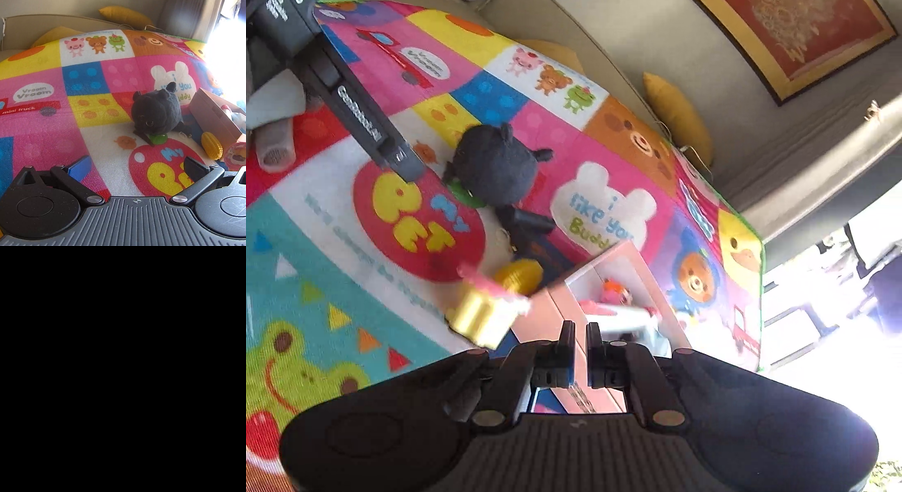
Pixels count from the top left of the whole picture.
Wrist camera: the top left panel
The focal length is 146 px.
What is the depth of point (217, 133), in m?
0.258
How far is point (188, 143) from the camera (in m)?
0.253
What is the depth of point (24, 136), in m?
0.146
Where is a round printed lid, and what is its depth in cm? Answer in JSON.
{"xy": [241, 154], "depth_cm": 21.6}
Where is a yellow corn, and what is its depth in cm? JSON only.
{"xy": [212, 148], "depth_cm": 22.7}
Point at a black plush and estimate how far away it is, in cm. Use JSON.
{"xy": [157, 112], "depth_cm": 19.9}
